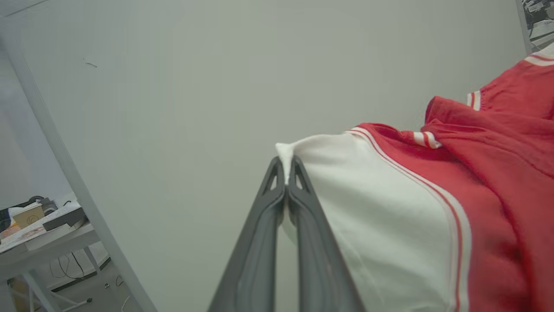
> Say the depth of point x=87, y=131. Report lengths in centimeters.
22.9 centimeters.
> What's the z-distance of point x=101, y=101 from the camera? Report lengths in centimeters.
24.6 centimeters.
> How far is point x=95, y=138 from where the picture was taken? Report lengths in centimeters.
23.4 centimeters.
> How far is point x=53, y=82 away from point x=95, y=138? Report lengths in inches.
3.8 inches.
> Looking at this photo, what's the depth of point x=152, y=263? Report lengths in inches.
12.5 inches.
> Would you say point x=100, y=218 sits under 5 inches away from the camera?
No.
